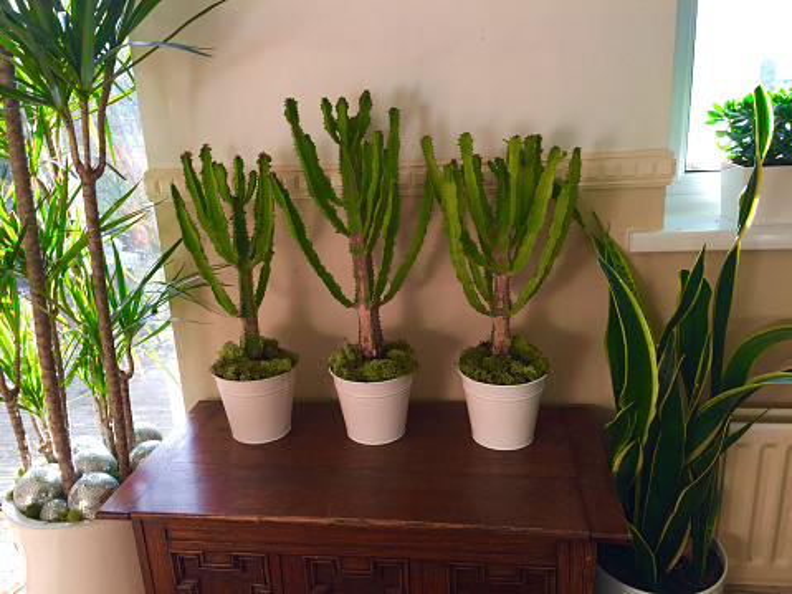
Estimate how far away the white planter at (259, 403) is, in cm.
129.2
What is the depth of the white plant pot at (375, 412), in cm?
126.1
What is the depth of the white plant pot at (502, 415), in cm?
122.2
